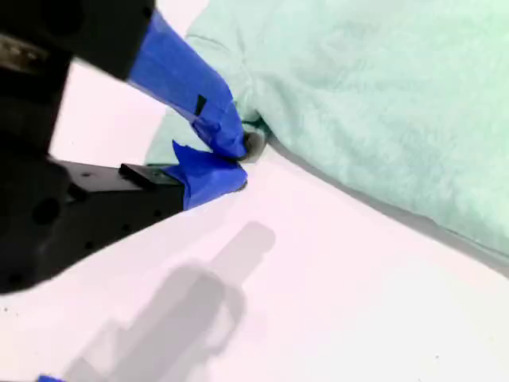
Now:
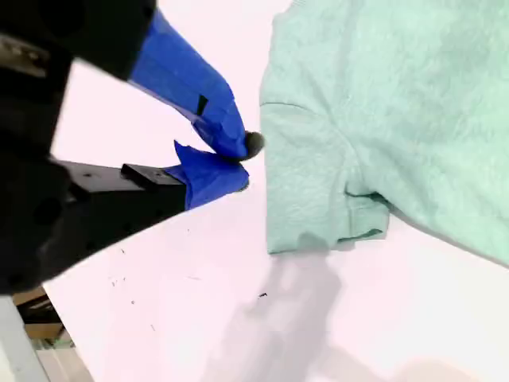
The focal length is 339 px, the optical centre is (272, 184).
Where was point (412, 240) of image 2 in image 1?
[275, 184]
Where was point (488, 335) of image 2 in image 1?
[303, 253]
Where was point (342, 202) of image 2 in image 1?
hidden
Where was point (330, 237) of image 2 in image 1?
hidden
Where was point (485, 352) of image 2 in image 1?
[297, 265]
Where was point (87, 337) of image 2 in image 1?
out of view
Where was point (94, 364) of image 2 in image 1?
out of view
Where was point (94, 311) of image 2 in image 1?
out of view
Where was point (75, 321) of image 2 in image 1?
out of view
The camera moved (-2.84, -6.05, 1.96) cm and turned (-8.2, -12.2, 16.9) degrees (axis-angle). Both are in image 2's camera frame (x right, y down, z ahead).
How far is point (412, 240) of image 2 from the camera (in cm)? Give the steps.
Same point in image 1: (275, 184)
Lens distortion: too large to triangulate
Depth by eye ≈ 15.9 cm
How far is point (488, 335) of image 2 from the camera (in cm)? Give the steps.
Same point in image 1: (303, 253)
Lens distortion: too large to triangulate
Depth by eye ≈ 13.3 cm
